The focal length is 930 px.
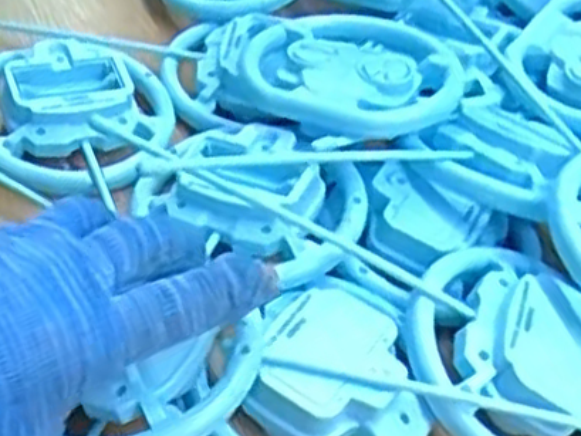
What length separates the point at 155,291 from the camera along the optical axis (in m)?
0.307

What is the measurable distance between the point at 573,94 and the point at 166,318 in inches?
11.62

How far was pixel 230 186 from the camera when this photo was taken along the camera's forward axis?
0.423m

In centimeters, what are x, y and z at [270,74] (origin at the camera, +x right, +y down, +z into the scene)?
(-1.1, -7.4, 48.6)

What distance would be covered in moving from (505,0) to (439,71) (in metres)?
0.170

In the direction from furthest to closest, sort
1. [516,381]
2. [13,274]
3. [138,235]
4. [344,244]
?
[344,244], [516,381], [138,235], [13,274]

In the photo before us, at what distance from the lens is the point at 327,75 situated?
0.465 m

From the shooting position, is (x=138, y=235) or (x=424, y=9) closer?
(x=138, y=235)

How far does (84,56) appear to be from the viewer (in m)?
0.490

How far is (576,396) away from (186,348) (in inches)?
6.11

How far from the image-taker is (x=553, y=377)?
14.87 inches

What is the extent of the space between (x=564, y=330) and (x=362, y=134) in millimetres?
125

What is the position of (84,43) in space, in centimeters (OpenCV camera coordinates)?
(-11.3, -9.6, 50.4)

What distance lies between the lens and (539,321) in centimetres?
39.1

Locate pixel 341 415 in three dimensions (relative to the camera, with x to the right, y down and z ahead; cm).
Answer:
(1.9, 7.5, 35.7)

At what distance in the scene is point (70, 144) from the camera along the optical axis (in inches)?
17.67

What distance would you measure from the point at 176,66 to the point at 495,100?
0.177m

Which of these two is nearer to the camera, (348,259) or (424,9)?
(348,259)

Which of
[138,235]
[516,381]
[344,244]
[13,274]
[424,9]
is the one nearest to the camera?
[13,274]

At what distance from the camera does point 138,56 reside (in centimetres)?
52.1

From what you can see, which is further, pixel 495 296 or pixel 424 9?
pixel 424 9

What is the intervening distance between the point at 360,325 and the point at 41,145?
0.180 meters

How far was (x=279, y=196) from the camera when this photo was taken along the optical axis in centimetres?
41.4
